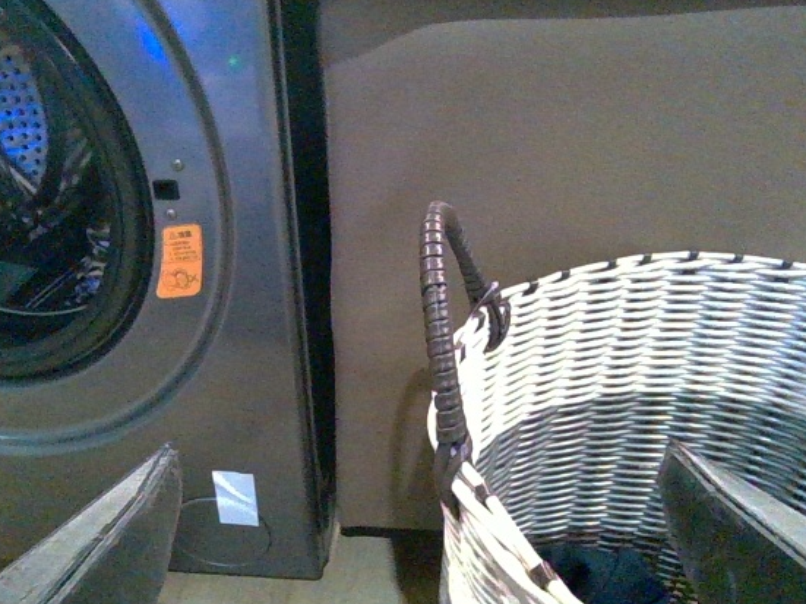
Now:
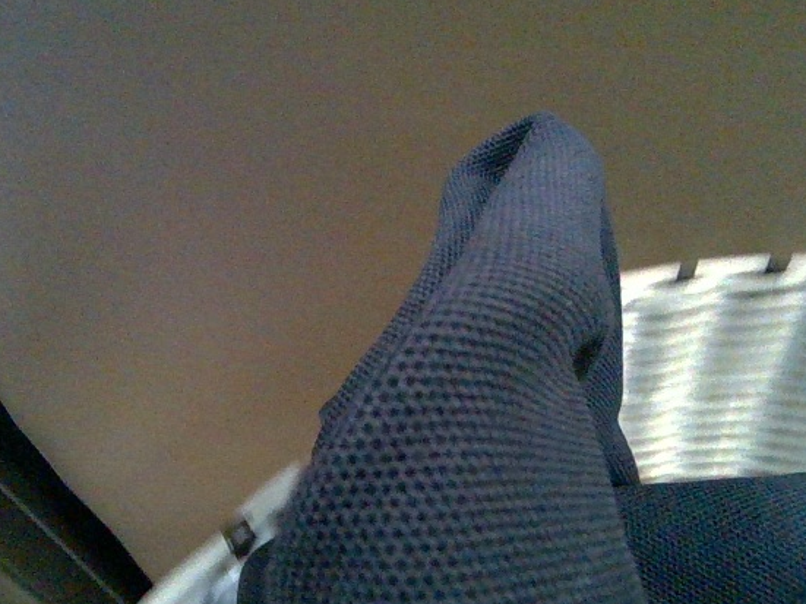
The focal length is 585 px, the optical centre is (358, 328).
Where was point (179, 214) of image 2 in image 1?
[462, 157]
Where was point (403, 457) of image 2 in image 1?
moved
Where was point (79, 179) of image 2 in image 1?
[428, 132]
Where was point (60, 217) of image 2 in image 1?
[411, 148]
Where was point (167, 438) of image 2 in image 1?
[399, 286]
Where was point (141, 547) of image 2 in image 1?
[344, 369]
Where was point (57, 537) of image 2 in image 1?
[308, 343]
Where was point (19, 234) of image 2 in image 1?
[390, 153]
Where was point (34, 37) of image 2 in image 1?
[440, 72]
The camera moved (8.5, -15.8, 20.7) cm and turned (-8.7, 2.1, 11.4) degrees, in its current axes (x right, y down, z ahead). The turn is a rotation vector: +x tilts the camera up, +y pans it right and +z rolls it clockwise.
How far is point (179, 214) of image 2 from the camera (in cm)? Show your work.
In image 1: (462, 157)
Lens distortion: small
Corrected for the turn = (462, 157) rotated by (8.7, -2.1, -11.4) degrees = (399, 40)
Shift in x = 399 - 179 = 220 px
Pixels from centre = 399 - 358 = 41 px
Depth = (focal length · move right - pixels from centre · move ahead) / shift = (585 · 8.5 - 41 · 20.7) / 220 = (4972.5 - 848.7) / 220 = 4123.8 / 220 = 18.7 cm
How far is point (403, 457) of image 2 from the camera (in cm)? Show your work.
In image 1: it moved, so can't triangulate
Depth by eye ≈ 5.6 cm
